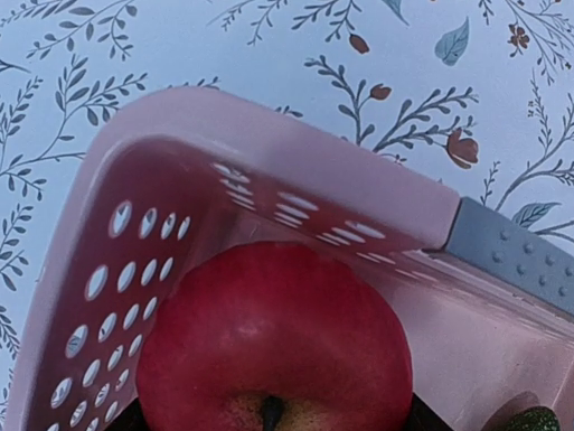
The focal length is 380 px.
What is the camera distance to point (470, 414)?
0.141 m

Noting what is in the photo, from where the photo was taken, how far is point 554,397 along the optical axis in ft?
0.467

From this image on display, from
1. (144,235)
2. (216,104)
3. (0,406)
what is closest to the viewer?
(216,104)

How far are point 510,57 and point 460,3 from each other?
36 millimetres

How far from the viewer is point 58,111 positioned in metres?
0.144

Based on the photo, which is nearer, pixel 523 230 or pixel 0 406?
pixel 523 230

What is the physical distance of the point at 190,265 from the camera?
13.9 cm

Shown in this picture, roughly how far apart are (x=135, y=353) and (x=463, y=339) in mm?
129

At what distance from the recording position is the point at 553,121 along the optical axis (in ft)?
0.499

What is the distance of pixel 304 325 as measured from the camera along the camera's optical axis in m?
0.074

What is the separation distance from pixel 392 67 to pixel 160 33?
101mm

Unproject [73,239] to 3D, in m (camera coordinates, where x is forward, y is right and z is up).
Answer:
(0.061, -0.038, -0.004)

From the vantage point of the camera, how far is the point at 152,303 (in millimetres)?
121

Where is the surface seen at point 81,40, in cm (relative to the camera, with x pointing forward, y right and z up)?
(14.5, -9.4, 8.1)

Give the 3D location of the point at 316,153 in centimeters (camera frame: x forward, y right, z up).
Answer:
(6.2, 0.5, 1.0)

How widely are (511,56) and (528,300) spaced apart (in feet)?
0.449

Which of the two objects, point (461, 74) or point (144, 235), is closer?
point (144, 235)

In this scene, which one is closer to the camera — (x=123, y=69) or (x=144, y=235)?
(x=144, y=235)

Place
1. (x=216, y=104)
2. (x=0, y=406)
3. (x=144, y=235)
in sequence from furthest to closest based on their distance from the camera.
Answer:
(x=0, y=406) → (x=144, y=235) → (x=216, y=104)

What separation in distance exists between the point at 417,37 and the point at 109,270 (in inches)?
6.03

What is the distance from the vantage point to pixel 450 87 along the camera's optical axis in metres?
0.151

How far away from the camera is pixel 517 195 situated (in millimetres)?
149

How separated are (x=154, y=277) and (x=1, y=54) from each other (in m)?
0.148
